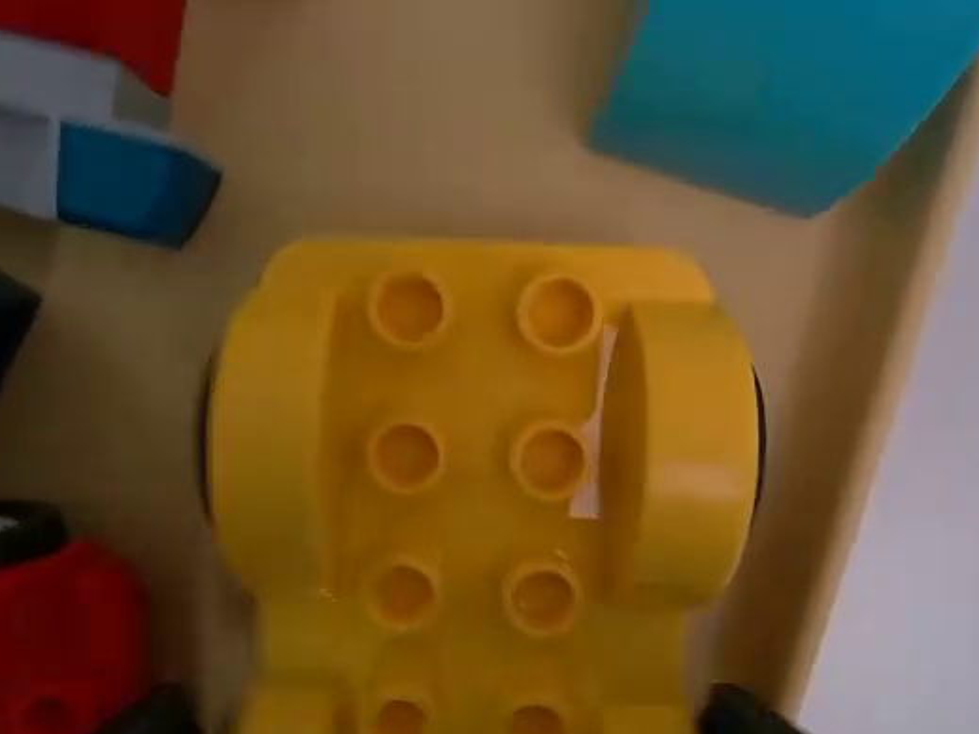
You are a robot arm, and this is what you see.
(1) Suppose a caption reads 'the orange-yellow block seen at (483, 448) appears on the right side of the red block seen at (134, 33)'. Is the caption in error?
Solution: no
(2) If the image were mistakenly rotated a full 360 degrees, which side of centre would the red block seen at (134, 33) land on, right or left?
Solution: left
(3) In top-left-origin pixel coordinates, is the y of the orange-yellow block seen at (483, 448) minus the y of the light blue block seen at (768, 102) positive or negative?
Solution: positive
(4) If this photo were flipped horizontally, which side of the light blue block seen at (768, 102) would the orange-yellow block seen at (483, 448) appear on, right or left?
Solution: right
